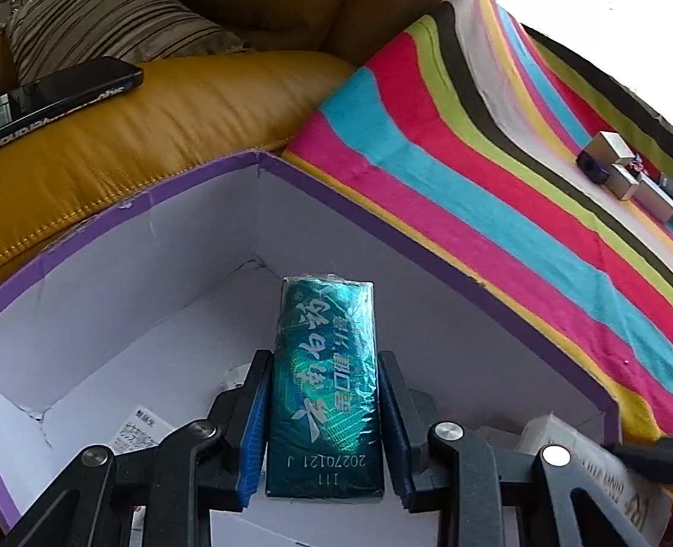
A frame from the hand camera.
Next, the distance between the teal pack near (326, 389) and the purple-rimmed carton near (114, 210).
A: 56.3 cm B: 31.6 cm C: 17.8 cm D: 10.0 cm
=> C
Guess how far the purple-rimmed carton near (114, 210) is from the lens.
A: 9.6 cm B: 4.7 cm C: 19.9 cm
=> C
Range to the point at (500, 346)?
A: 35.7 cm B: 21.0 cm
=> B
